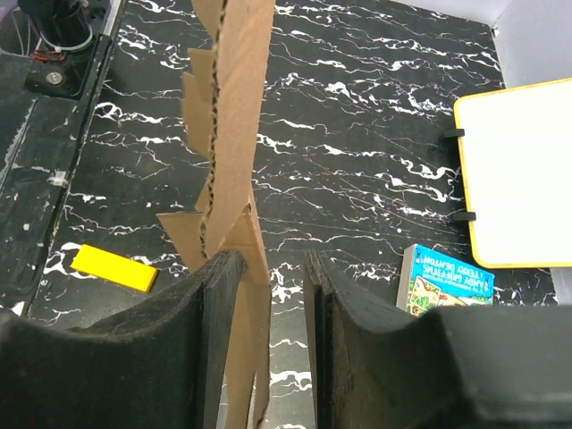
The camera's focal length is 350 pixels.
Along the viewing direction, how far away is the point at (382, 122)?
(A) 58 centimeters
(B) 112 centimeters
(A)
Which is closest to the camera between the point at (290, 248) and the point at (426, 154)?
(A) the point at (290, 248)
(B) the point at (426, 154)
(A)
Depth to the point at (96, 34), please.
(A) 34 centimeters
(B) 52 centimeters
(C) 82 centimeters
(D) 129 centimeters
(B)
Of the point at (158, 415) and the point at (316, 226), which has the smaller depth?
(A) the point at (316, 226)
(B) the point at (158, 415)
(B)
How far does the camera sit from the point at (63, 123)?
(A) 107 centimeters
(B) 163 centimeters
(C) 71 centimeters
(D) 47 centimeters
(D)
Could you tell me how far apart the point at (382, 122) and the point at (426, 154) really are?
(A) 17 centimeters
(B) 9 centimeters
(B)
From the point at (63, 123), how far is the point at (158, 415)?
(A) 209 centimeters
(B) 51 centimeters
(C) 103 centimeters
(D) 25 centimeters
(B)
